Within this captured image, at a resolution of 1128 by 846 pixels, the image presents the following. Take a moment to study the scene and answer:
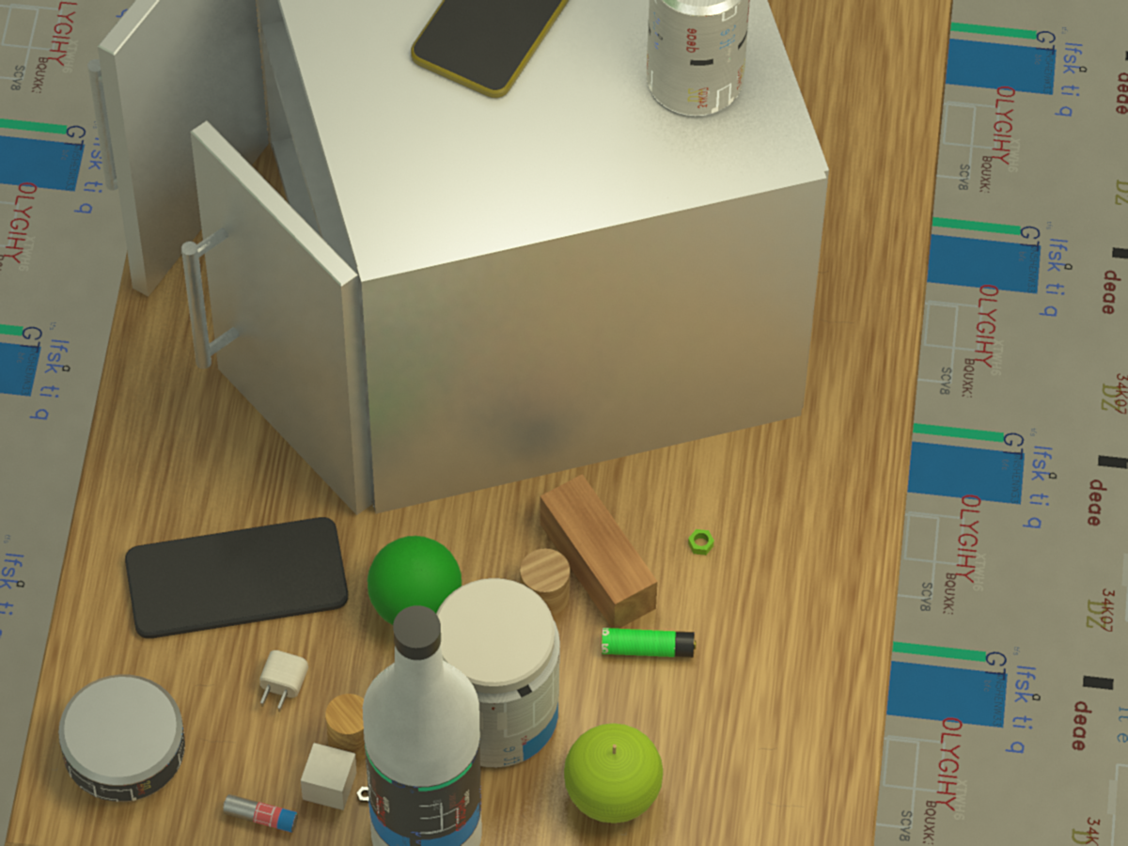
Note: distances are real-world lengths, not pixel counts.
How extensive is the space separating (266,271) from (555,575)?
303 mm

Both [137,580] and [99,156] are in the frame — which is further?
[99,156]

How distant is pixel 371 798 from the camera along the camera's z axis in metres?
2.894

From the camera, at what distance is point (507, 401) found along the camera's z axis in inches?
118.79

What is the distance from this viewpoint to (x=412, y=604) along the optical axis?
3.005 m

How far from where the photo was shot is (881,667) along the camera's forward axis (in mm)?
3042

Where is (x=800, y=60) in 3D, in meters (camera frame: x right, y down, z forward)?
(0.181, -0.277, 3.307)

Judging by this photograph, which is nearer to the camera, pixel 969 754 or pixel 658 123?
pixel 658 123

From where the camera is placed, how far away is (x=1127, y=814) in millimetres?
3894

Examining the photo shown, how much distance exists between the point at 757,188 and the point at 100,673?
23.01 inches

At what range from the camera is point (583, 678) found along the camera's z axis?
3.036 metres

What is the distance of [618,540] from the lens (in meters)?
3.046

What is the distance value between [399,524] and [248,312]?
0.643 feet

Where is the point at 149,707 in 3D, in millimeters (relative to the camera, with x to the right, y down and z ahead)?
(-285, 196, 2983)

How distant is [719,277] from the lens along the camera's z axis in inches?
116.21

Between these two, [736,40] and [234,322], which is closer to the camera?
[736,40]

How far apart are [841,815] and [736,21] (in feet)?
1.843
